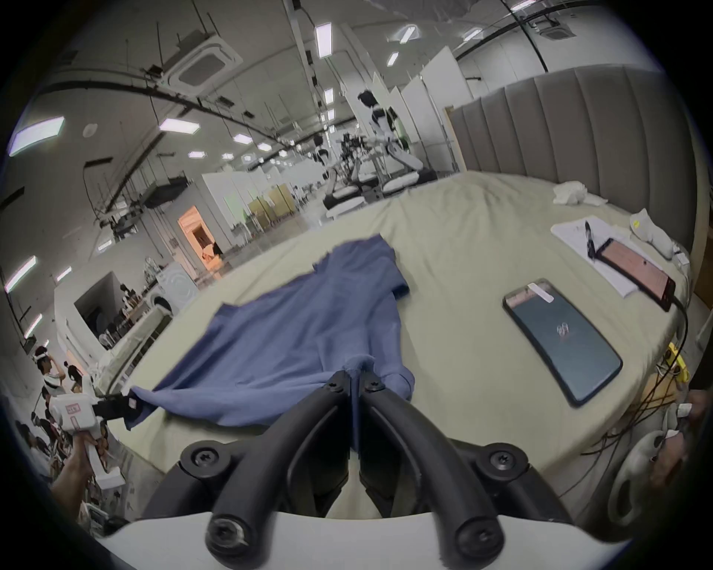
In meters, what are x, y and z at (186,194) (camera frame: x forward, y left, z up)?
(5.345, 5.944, 3.171)

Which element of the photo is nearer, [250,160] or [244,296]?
[244,296]

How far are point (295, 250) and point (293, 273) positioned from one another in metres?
0.266

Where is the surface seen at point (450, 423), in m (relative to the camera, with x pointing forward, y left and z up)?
(0.148, -0.083, -0.123)

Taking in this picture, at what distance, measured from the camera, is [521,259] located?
0.269 metres

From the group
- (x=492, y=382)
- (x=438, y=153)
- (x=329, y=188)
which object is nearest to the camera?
(x=492, y=382)

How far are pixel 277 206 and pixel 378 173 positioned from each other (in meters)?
4.584

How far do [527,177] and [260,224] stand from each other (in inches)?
319.02

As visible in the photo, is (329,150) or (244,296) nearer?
(244,296)

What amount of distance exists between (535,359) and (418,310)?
0.554 ft

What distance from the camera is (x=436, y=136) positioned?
2.708 metres

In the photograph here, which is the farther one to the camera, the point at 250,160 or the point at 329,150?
the point at 250,160

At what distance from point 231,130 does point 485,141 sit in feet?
27.000

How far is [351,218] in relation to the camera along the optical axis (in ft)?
3.087

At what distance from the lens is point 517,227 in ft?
1.106

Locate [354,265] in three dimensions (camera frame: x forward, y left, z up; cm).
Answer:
(44.7, 0.6, 4.3)

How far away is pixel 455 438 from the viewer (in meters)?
0.136

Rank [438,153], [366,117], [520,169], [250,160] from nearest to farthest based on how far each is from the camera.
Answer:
[520,169] → [438,153] → [366,117] → [250,160]

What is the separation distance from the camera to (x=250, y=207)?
7.105 meters

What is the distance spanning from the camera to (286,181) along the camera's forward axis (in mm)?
6904

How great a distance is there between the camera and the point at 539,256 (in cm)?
25.2

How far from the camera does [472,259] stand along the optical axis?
12.84 inches

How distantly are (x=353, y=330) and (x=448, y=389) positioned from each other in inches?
5.83
